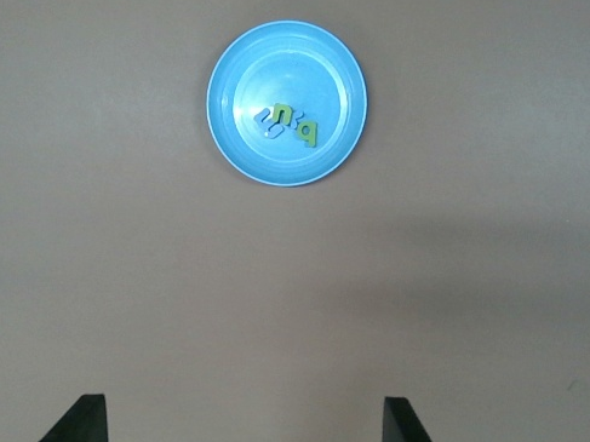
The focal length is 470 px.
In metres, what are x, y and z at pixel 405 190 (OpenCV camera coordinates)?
(0.144, -0.039, 0.624)

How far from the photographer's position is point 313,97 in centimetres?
60.7

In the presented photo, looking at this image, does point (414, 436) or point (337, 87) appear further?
point (337, 87)

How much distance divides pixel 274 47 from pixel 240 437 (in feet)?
1.788

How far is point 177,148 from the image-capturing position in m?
0.622

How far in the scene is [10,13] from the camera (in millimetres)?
603

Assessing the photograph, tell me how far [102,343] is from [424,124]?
53.8 cm

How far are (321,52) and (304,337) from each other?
0.376 metres

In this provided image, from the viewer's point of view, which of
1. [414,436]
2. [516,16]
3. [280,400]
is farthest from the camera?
[280,400]

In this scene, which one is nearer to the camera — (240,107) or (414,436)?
(414,436)

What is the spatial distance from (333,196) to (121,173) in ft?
0.939

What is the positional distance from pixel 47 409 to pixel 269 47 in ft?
2.002

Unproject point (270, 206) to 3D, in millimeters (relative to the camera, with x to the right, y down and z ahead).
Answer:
(-33, -19, 629)

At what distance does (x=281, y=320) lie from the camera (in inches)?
25.57

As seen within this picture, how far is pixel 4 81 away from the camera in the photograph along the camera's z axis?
613 mm

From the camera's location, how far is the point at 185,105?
615 mm

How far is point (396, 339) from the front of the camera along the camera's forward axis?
2.133 ft

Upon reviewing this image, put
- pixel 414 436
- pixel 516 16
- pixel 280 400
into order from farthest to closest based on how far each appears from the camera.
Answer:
pixel 280 400 > pixel 516 16 > pixel 414 436

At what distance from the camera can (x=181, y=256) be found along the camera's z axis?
64.0 cm

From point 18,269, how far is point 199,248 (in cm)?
26.4

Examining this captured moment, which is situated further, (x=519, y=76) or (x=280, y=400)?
(x=280, y=400)

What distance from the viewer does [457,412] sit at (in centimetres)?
66.2

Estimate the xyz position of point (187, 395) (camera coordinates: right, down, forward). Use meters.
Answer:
(-0.158, 0.255, 0.667)
